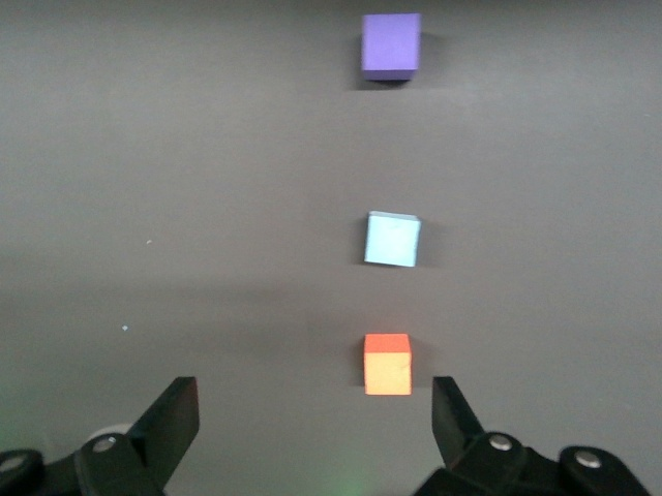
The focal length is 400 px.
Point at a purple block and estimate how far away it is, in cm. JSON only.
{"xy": [391, 35], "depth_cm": 45.0}
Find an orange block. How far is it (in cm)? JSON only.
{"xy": [387, 351], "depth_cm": 53.6}
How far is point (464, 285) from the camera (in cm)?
55.9
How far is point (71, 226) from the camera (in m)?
0.599
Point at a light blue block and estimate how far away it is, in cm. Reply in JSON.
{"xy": [391, 243], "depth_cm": 51.1}
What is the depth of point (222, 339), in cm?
61.5
